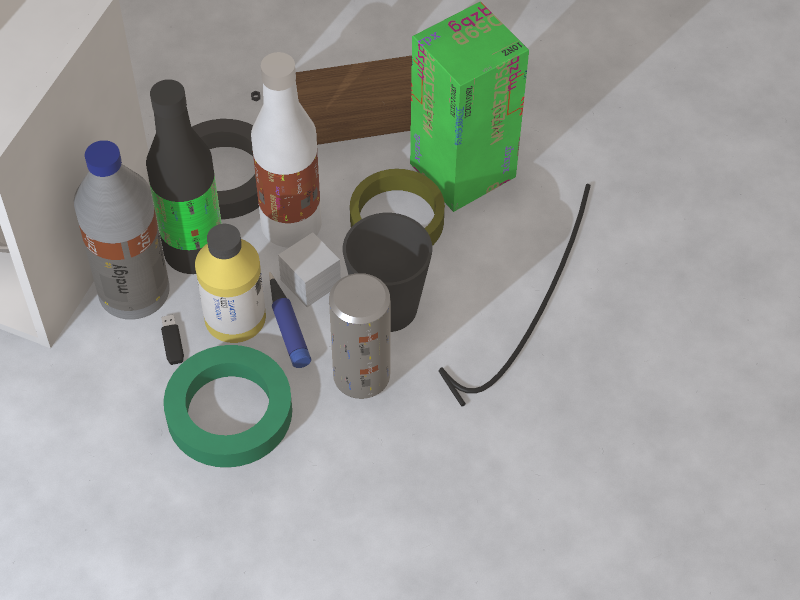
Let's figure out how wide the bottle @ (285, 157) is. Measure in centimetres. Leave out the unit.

6

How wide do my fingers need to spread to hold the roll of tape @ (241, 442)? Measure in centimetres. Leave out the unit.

11

